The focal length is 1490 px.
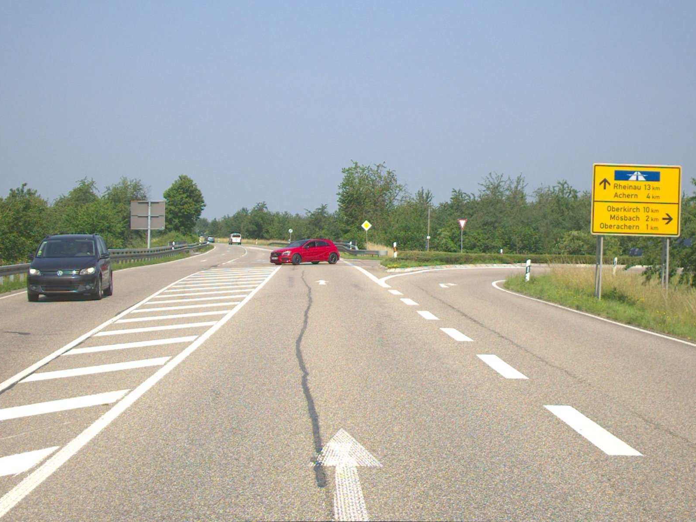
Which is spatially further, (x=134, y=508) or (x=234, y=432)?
(x=234, y=432)

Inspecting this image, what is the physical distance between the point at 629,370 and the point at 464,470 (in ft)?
30.7

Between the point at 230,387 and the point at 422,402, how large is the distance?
2.24 m

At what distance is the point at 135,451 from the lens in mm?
10982

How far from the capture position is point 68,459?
10.5 m

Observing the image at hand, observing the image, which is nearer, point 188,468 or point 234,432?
point 188,468

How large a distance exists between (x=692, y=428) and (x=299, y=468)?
14.4ft

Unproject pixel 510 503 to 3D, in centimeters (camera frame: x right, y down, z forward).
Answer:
(98, 145, 897)

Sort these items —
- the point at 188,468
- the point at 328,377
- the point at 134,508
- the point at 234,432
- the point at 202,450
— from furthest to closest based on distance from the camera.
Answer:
the point at 328,377, the point at 234,432, the point at 202,450, the point at 188,468, the point at 134,508

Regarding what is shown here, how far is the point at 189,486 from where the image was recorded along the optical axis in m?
9.41

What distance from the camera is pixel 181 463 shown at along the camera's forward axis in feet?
34.5

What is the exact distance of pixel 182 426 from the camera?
12.6 meters

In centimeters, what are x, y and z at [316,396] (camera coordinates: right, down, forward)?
(-32, 137, 1512)

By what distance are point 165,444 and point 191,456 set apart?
664 mm

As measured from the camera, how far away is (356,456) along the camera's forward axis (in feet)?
35.6

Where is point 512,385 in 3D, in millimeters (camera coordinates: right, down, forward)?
(1847, 1386, 16766)

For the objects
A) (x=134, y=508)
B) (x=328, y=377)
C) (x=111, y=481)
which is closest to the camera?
(x=134, y=508)

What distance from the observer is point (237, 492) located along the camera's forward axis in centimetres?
926

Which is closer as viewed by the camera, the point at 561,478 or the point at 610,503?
the point at 610,503

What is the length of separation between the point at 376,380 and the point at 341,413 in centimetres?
342

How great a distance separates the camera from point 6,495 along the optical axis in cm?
922

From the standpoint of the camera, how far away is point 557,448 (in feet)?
37.9

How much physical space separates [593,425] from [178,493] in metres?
5.00
